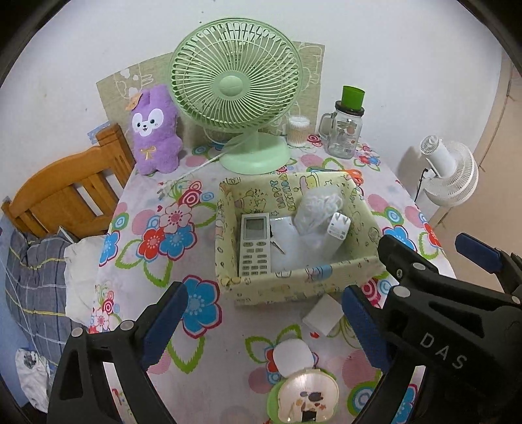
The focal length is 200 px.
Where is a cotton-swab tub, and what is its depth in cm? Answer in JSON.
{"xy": [298, 130], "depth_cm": 46.1}
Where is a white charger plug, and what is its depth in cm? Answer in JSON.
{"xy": [339, 227], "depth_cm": 26.7}
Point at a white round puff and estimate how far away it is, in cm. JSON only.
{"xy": [292, 355], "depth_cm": 20.8}
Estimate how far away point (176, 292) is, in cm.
9.6
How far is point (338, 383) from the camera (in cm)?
19.3
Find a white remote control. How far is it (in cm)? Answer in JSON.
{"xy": [255, 245], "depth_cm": 28.8}
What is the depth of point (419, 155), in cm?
66.8
